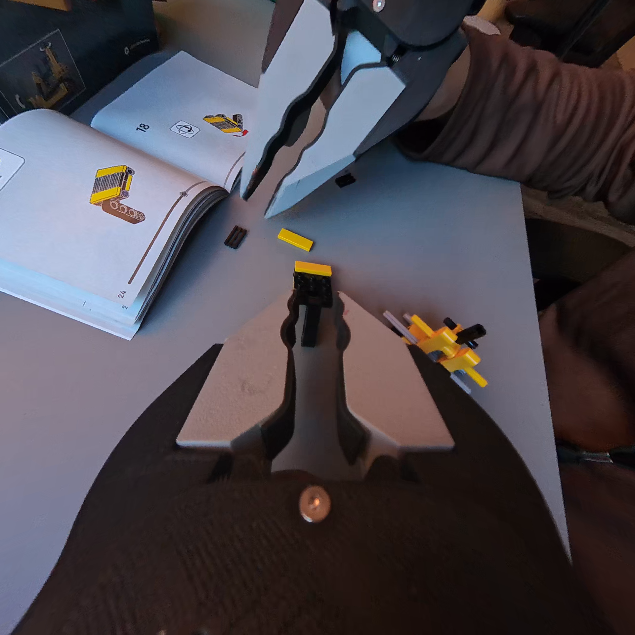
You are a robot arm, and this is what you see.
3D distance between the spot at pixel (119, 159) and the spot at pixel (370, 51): 15.2 cm
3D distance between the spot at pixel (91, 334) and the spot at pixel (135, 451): 11.2 cm
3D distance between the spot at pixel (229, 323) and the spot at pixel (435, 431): 12.7 cm
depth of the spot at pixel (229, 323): 16.0 cm
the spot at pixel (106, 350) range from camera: 14.0 cm
